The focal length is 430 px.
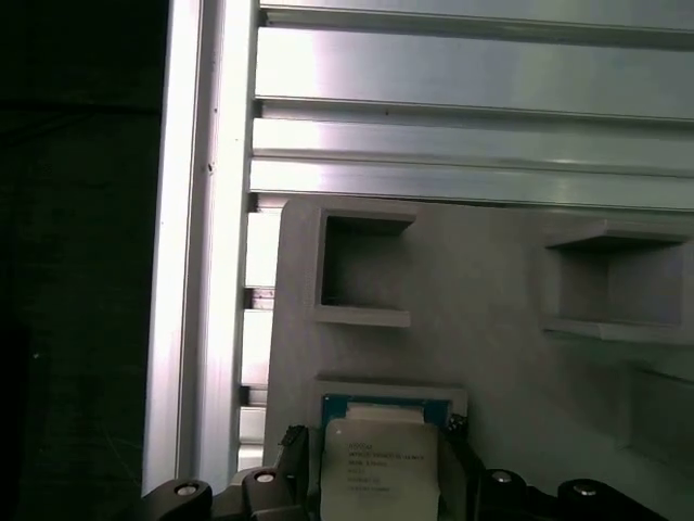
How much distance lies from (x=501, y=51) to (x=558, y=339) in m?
0.12

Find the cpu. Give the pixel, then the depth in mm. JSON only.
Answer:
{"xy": [381, 467], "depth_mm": 148}

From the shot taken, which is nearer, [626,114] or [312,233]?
[312,233]

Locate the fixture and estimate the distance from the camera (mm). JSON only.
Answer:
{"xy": [489, 326], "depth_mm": 174}

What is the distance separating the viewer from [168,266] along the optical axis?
176mm

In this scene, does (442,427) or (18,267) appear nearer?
(442,427)

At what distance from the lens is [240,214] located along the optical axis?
0.586 feet

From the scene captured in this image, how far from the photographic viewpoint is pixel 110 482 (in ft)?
3.18

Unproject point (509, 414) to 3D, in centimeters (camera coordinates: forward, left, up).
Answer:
(17.2, -6.6, -6.0)

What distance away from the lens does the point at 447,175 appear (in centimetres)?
18.1

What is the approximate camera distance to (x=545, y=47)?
0.18 meters

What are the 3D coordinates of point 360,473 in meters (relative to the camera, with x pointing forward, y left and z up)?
(0.148, -0.005, -0.072)

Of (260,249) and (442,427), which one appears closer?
(442,427)

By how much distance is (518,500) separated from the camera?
0.318ft

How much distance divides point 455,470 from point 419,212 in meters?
0.10

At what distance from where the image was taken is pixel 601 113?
0.602ft

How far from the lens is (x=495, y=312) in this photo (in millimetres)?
174

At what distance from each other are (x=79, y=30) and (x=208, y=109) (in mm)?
1113

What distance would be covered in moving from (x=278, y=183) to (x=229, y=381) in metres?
0.08
